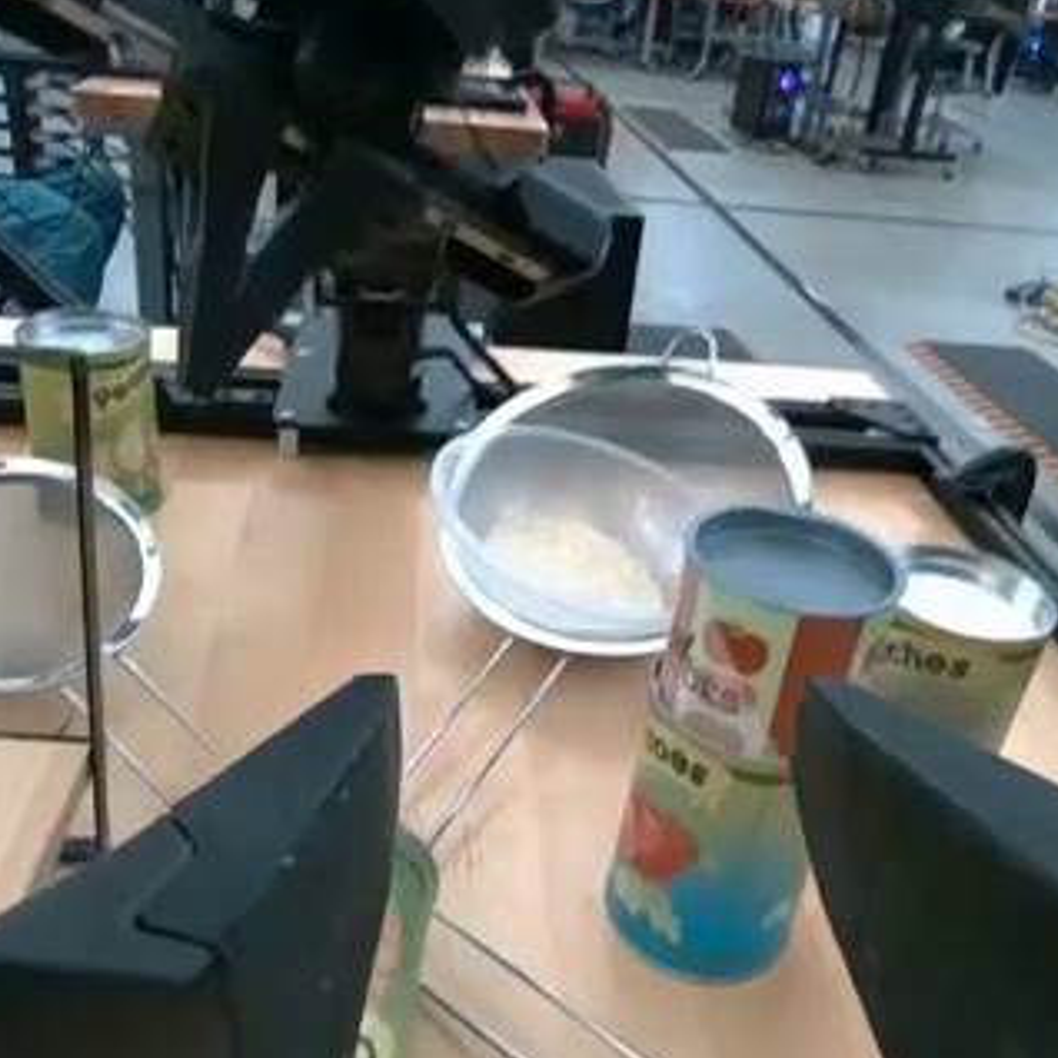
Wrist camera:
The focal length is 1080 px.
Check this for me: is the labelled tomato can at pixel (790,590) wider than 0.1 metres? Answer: No
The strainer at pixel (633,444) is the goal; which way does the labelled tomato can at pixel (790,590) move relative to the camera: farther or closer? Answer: Farther
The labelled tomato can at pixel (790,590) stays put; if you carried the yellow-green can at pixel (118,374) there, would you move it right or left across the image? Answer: Right
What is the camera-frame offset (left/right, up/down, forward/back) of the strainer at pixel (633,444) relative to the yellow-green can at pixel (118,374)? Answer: 0.268 metres right, 0.031 metres down and 0.045 metres forward
